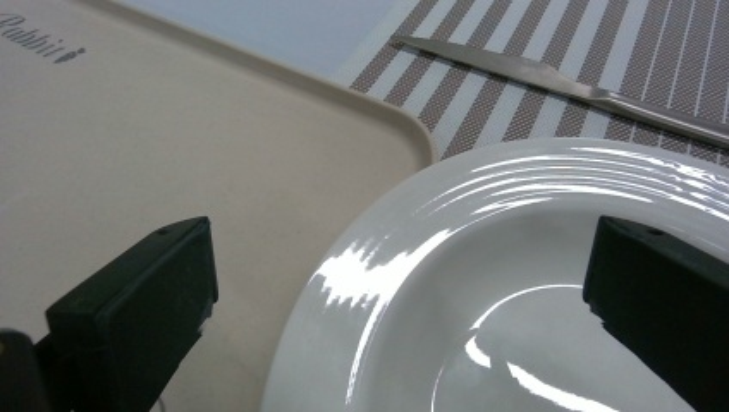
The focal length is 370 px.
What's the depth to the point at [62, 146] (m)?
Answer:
0.200
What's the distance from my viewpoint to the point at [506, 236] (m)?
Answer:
0.141
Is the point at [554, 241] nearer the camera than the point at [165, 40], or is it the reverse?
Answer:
point at [554, 241]
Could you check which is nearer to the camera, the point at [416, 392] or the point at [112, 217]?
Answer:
point at [416, 392]
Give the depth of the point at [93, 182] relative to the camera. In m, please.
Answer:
0.187
